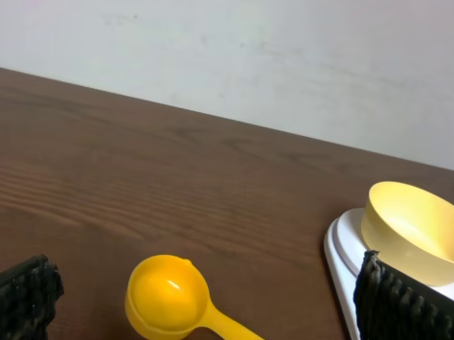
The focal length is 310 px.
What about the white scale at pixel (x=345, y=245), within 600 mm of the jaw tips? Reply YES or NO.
YES
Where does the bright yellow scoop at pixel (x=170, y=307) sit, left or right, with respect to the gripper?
left
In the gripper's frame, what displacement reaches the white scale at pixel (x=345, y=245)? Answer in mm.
141 mm to the right / 143 mm down / 184 mm forward
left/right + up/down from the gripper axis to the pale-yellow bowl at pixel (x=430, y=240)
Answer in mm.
243 mm to the right / 150 mm down
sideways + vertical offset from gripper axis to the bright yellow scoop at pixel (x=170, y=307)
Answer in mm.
30 mm to the left / 131 mm down
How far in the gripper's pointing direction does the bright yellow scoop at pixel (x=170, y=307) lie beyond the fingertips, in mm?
roughly 97 mm
